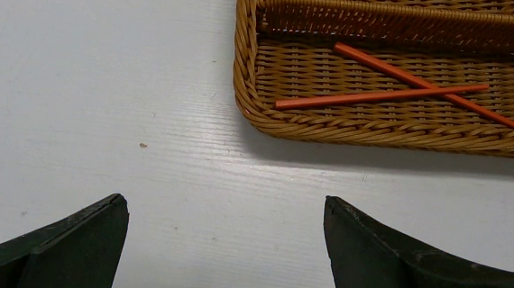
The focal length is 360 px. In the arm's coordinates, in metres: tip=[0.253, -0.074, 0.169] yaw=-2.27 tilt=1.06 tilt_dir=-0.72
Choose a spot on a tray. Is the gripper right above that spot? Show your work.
Tray: at (440, 11)
Where the gripper would land: (224, 215)
Gap right in the image ≈ 0.165 m
Gap up in the image ≈ 0.153 m
Image right, in the arm's axes = (cos(yaw), sin(yaw)) = (cos(-2.27), sin(-2.27)) = (-0.644, -0.765)
Image up, in the arm's axes = (-sin(yaw), cos(yaw)) = (0.765, -0.644)
Move = gap right × image right + gap up × image up = 0.165 × (-0.644, -0.765) + 0.153 × (0.765, -0.644) = (0.011, -0.225) m
Goal = tip + move = (0.253, -0.074) + (0.011, -0.225) = (0.264, -0.299) m
Distance to move = √(0.011² + (-0.225)²) = 0.225 m
Lined up (within 0.02 m)? 0.225 ≥ 0.02, so no
